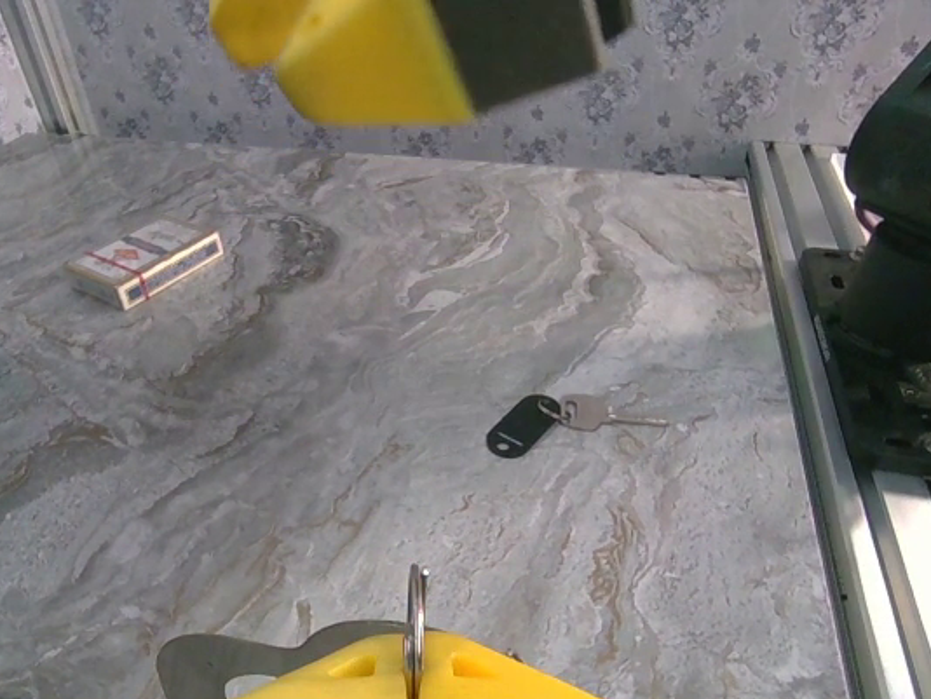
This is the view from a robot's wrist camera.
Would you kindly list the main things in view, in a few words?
Small box, key with tag, gripper parts, marbled surface, metal rail, patterned wall
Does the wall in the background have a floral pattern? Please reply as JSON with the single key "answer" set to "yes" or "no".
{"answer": "yes"}
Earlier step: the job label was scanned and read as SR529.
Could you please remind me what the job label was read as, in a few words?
It read SR529
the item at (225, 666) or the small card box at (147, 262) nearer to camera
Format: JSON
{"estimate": "item at (225, 666)"}
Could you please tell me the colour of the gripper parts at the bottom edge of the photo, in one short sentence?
The gripper parts at the bottom edge are yellow.
